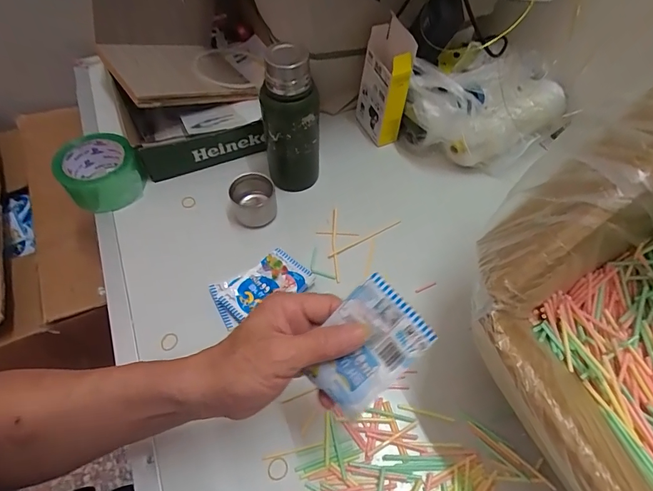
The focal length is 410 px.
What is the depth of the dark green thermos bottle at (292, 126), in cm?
53.1
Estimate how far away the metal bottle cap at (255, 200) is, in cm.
56.8
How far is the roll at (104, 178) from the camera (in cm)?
57.9
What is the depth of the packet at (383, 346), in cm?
29.4
